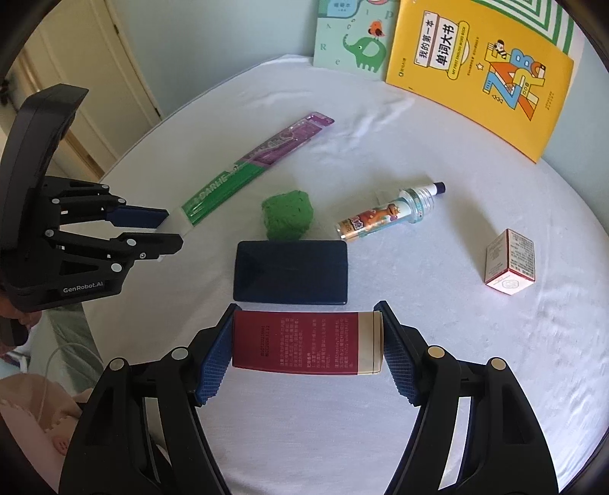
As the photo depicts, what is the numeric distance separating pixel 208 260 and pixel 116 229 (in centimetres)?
18.6

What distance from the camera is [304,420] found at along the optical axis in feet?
0.477

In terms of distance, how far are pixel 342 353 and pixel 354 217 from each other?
0.132 m

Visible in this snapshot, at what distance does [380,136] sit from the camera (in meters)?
0.272

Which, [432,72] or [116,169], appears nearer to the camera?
[432,72]

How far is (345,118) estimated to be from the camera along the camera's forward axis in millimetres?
296

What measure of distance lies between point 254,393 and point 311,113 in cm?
34.0

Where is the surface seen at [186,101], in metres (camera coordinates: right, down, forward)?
(-0.734, -0.898, 1.070)

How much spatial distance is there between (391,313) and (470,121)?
1.312 feet

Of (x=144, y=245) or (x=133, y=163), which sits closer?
(x=144, y=245)

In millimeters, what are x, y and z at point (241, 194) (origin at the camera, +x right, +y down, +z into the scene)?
(-74, -61, 249)

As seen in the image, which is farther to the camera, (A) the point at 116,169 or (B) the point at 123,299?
(A) the point at 116,169

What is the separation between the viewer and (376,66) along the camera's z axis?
0.341m

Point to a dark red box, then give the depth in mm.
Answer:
[301, 343], 93 mm

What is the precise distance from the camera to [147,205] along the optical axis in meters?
0.265

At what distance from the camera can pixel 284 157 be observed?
0.879 feet

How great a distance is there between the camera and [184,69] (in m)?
0.805

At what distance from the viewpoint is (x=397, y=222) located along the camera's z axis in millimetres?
199
